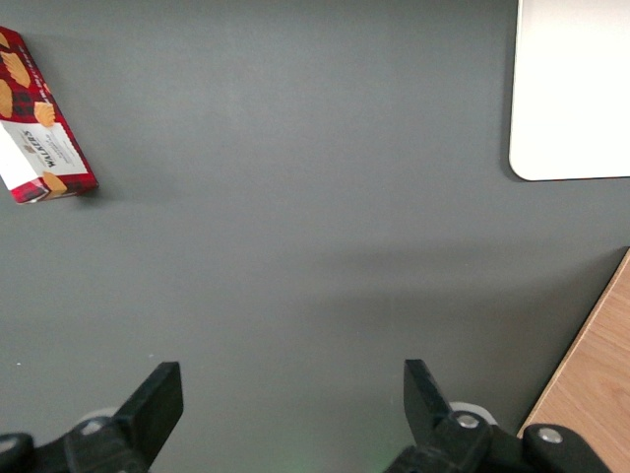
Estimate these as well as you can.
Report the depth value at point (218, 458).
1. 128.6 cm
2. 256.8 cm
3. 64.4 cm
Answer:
3. 64.4 cm
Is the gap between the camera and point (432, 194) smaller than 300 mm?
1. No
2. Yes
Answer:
1. No
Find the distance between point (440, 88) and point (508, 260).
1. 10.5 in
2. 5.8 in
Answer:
1. 10.5 in
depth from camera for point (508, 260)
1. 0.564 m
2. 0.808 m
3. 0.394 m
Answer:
1. 0.564 m
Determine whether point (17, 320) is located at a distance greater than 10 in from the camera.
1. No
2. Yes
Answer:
2. Yes
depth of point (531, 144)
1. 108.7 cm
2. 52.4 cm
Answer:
2. 52.4 cm
